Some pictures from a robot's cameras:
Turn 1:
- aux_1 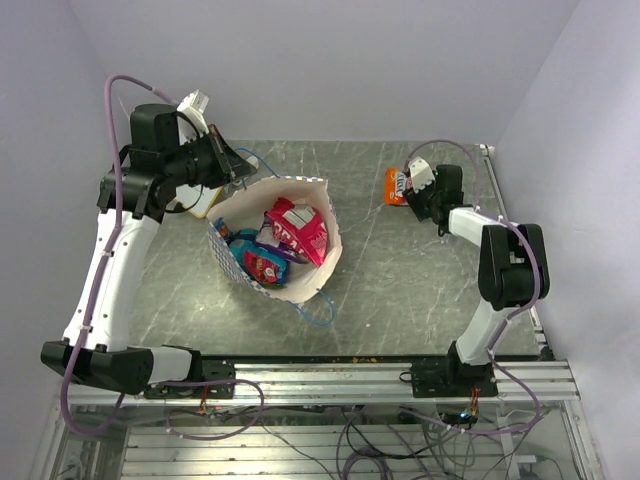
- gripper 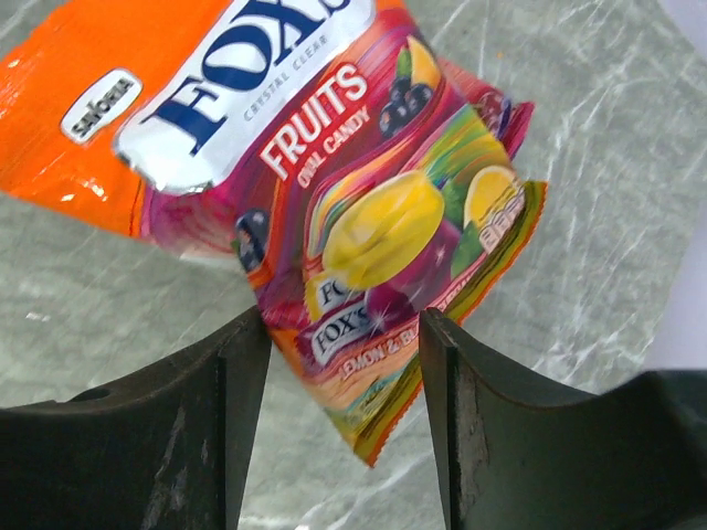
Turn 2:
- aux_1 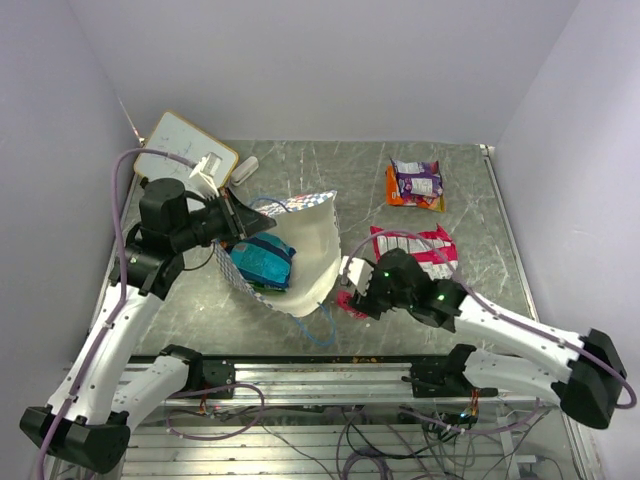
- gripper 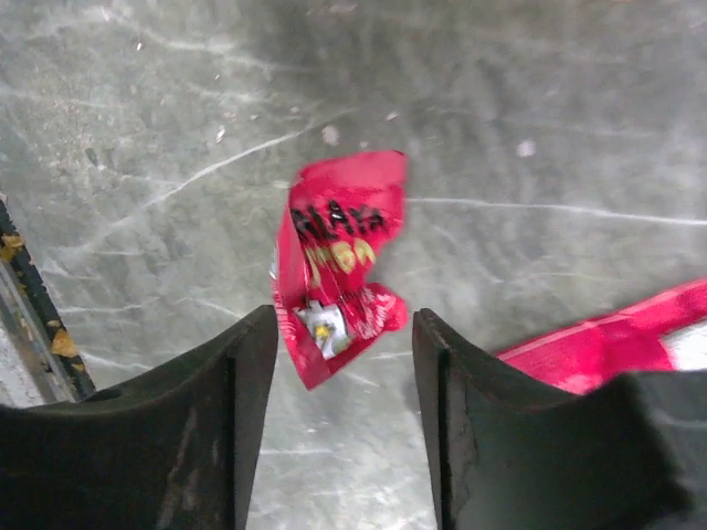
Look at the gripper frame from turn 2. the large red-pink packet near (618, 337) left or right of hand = right
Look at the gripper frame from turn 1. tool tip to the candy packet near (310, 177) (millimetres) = 48
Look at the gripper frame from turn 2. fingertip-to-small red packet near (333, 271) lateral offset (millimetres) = left: 7
